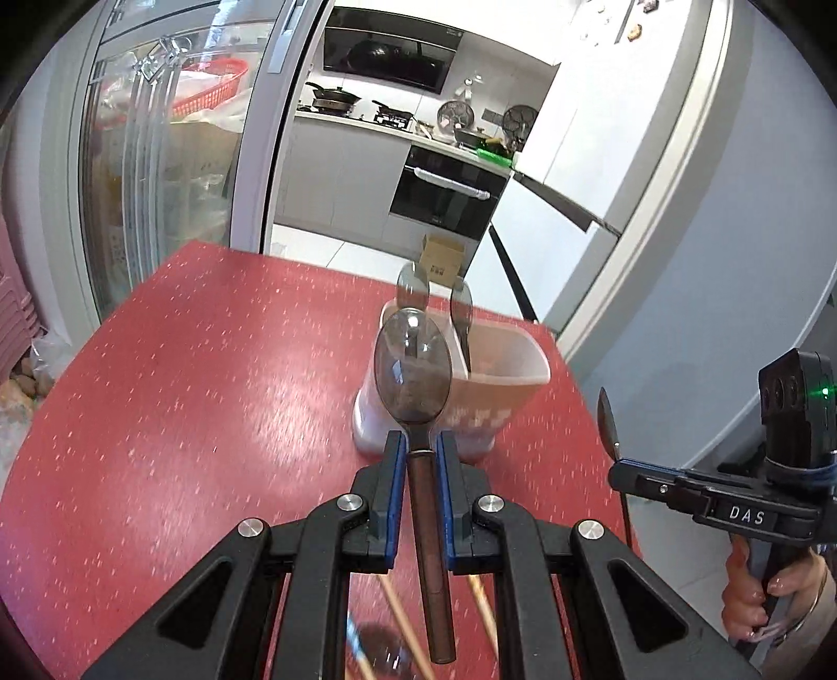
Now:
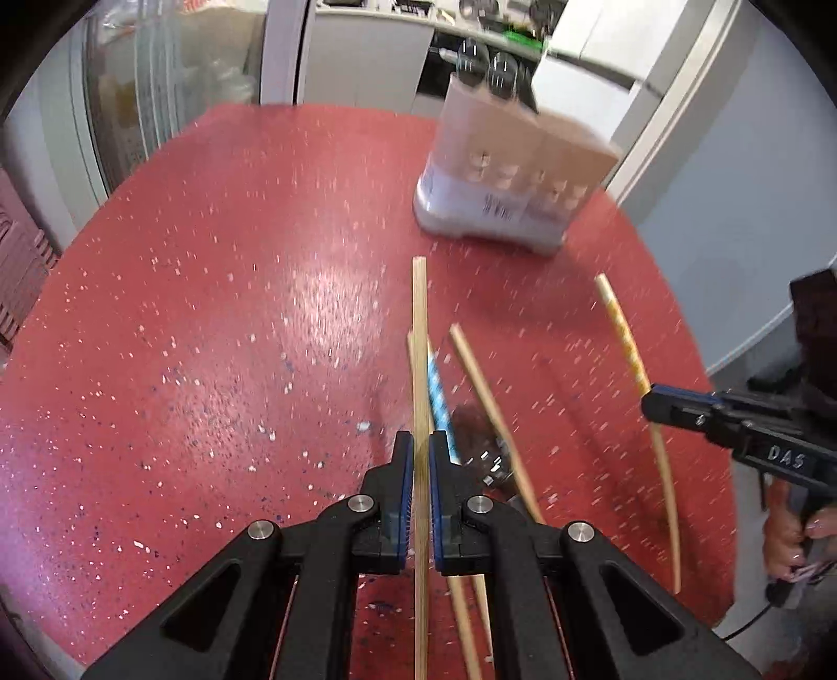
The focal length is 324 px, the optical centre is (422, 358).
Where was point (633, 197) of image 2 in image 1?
[579, 353]
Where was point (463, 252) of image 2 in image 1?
hidden
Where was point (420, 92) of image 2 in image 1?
[392, 212]
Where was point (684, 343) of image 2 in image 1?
[612, 507]
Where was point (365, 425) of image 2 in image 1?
hidden
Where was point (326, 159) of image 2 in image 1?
[284, 352]
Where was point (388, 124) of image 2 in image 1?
[346, 296]
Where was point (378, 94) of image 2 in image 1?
[353, 210]
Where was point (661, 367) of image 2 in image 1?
hidden
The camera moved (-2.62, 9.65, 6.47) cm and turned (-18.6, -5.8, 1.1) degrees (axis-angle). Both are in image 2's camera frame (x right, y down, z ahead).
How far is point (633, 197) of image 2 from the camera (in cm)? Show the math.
Match in image 1: (579, 353)
Lens distortion: too large to triangulate
Depth: about 43.5 cm
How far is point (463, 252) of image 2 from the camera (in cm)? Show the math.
Match in image 1: hidden, so can't triangulate
Depth: about 26.0 cm
